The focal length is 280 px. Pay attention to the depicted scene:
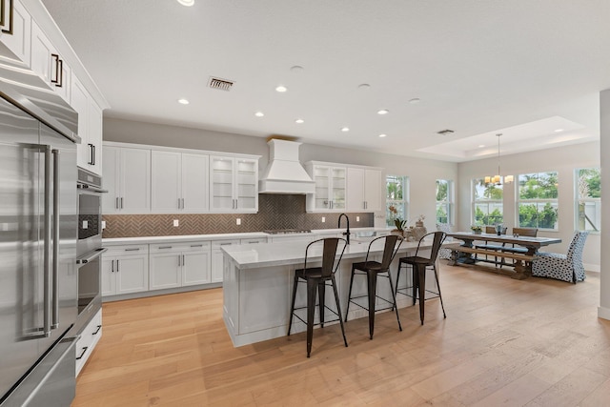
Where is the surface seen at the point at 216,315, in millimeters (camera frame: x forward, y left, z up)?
(3631, 1130, -1441)

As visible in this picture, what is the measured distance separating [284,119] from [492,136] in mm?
4980

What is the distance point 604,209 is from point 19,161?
5425 millimetres

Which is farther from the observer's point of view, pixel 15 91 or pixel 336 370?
pixel 336 370

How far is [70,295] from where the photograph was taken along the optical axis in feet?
5.28

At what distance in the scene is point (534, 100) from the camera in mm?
3773

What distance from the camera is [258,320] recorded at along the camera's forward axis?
2896 millimetres

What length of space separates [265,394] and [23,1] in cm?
297

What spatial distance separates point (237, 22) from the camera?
7.28 feet

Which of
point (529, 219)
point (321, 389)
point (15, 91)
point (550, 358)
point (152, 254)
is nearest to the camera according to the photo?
point (15, 91)

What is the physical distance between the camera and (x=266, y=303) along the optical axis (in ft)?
9.60

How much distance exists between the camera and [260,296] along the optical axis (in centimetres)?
290

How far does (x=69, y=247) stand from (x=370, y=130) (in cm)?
475

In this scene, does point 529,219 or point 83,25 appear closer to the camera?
point 83,25

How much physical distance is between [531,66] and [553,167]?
207 inches

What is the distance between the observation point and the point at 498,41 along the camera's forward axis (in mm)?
2443

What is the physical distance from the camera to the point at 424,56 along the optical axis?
107 inches

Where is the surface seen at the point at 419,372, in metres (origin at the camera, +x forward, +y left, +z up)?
(2.38, -0.97, -1.42)

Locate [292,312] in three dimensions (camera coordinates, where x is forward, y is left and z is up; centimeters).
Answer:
(296, 13, -113)

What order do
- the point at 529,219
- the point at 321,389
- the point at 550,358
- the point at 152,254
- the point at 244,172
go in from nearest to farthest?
the point at 321,389
the point at 550,358
the point at 152,254
the point at 244,172
the point at 529,219

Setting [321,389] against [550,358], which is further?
[550,358]

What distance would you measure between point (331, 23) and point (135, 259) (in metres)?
4.09

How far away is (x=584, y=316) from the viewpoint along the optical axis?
11.7ft
